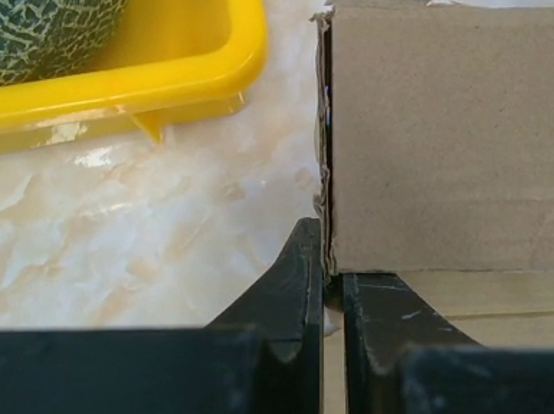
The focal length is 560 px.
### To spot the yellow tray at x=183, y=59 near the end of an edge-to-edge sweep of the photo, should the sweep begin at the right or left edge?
right

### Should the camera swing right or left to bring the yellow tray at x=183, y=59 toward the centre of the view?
left

